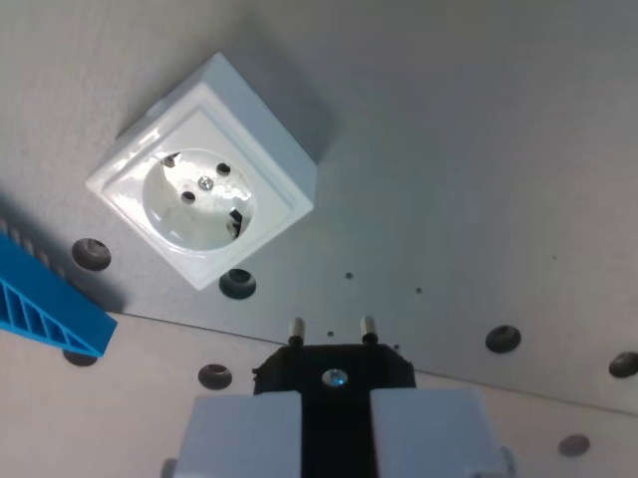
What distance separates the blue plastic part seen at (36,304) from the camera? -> 26.4 cm
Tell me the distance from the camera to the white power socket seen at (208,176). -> 23.6 cm
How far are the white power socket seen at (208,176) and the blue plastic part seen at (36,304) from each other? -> 9.8 cm
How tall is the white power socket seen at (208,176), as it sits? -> 5.0 cm
